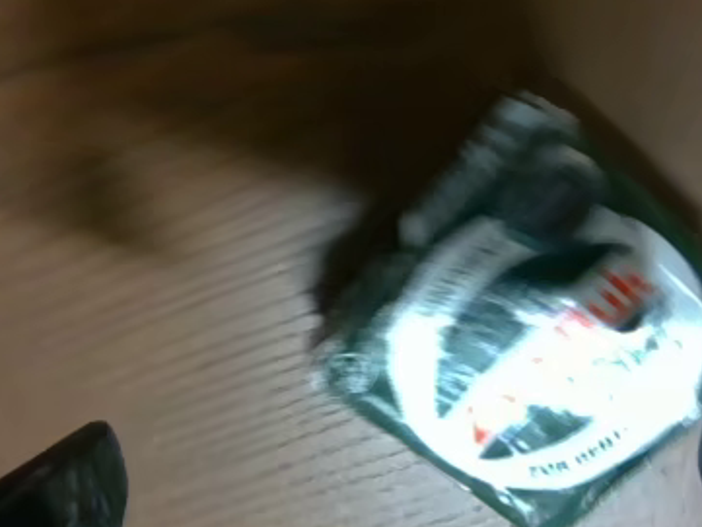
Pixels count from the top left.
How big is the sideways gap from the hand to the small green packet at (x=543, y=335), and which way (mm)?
26 millimeters to the right to line up with the small green packet at (x=543, y=335).
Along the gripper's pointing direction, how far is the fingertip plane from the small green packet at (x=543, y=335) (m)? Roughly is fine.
That'd be 0.02 meters.
